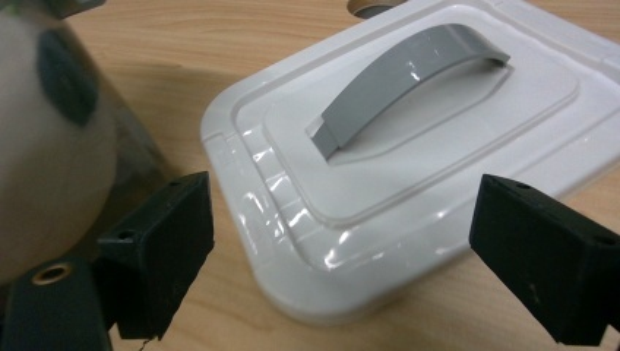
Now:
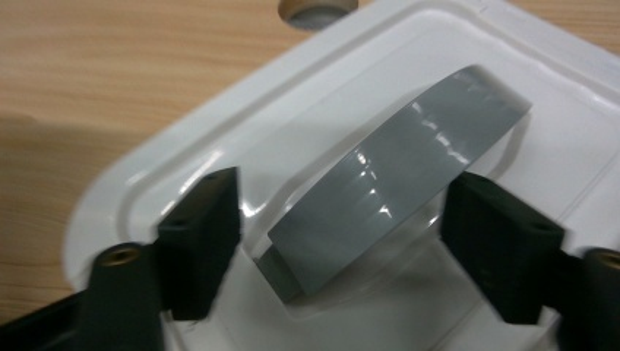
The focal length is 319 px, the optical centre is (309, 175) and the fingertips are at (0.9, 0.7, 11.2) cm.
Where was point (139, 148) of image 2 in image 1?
[246, 78]
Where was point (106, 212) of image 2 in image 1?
[225, 110]
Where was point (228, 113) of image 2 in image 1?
[304, 62]
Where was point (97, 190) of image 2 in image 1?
[220, 98]
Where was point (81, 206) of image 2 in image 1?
[211, 106]
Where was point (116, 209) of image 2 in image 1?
[231, 109]
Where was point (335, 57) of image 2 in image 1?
[382, 34]
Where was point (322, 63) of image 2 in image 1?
[372, 38]
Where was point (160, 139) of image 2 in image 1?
[260, 73]
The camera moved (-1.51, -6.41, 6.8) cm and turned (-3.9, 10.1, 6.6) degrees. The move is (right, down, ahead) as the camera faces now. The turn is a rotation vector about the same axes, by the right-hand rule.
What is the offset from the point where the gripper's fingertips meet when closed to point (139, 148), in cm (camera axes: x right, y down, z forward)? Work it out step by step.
Same point in image 1: (246, 78)
Lens distortion: small
Corrected for the turn = (246, 78) rotated by (3.9, -10.1, -6.6) degrees = (169, 59)
Parallax in y = 59 - 148 = -89 px
Pixels from centre = 59 - 175 = -116 px
Depth = (focal length * move down - pixels from centre * move ahead) / parallax = (319 * (-6.41) - (-116) * 6.8) / (-89) = (-2044.79 - (-788.8)) / (-89) = -1255.99 / (-89) = 14.1 cm
Right of the camera = (x - centre x) * depth / focal length = (139 - 309) * 14.1 / 319 = -7.5 cm
Down from the camera = (y - centre y) * depth / focal length = (148 - 175) * 14.1 / 319 = -1.2 cm
Offset = (right, down, depth) - fingertips = (-7.5, -1.2, 14.1) - (0.9, 0.7, 11.2) = (-8.4, -1.9, 2.9) cm
Would closing now pinch that exact spot? no
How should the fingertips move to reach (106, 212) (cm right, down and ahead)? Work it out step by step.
Same point in image 1: (225, 110)
Lens distortion: small
Corrected for the turn = (225, 110) rotated by (3.9, -10.1, -6.6) degrees = (150, 96)
Parallax in y = 96 - 212 = -116 px
Pixels from centre = 96 - 175 = -79 px
Depth = (focal length * move down - pixels from centre * move ahead) / parallax = (319 * (-6.41) - (-79) * 6.8) / (-116) = (-2044.79 - (-537.2)) / (-116) = -1507.59 / (-116) = 13.0 cm
Right of the camera = (x - centre x) * depth / focal length = (106 - 309) * 13.0 / 319 = -8.3 cm
Down from the camera = (y - centre y) * depth / focal length = (212 - 175) * 13.0 / 319 = 1.5 cm
Offset = (right, down, depth) - fingertips = (-8.3, 1.5, 13.0) - (0.9, 0.7, 11.2) = (-9.2, 0.8, 1.8) cm
Would closing now pinch that exact spot? no
